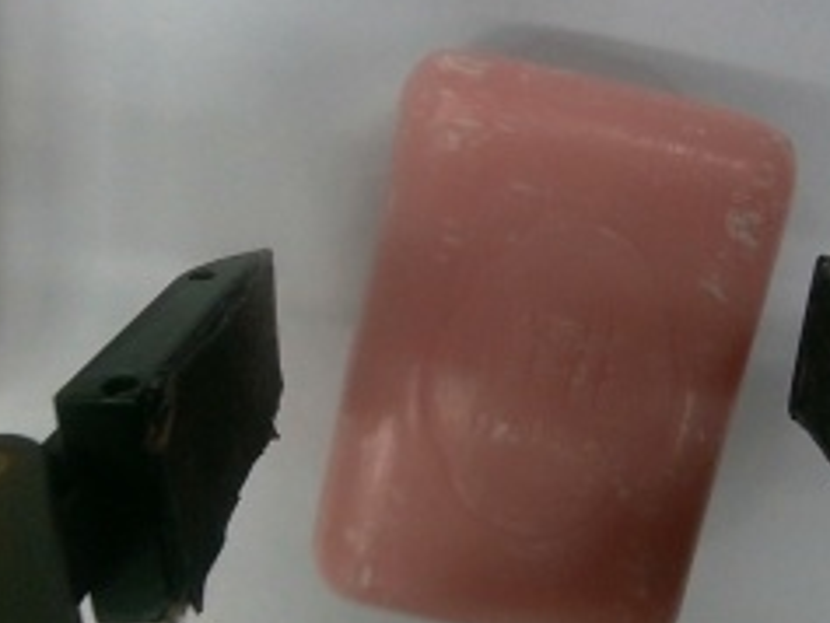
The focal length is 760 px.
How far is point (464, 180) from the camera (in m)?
0.10
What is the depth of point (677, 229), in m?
0.10
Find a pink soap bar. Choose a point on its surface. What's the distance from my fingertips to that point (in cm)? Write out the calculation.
Where the fingertips would meet: pixel (521, 313), depth ≈ 11.2 cm
Pink soap bar: pixel (593, 190), depth ≈ 9.5 cm
Ahead = object depth − fingertip depth = 9.5 − 11.2 = -1.7 cm
Right of the fingertips ≈ 0.8 cm
Down from the fingertips ≈ -1.6 cm
Distance = √(ahead² + right² + down²) = √((-1.7)² + 0.8² + (-1.6)²) = 2.5 cm
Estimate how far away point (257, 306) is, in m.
0.09
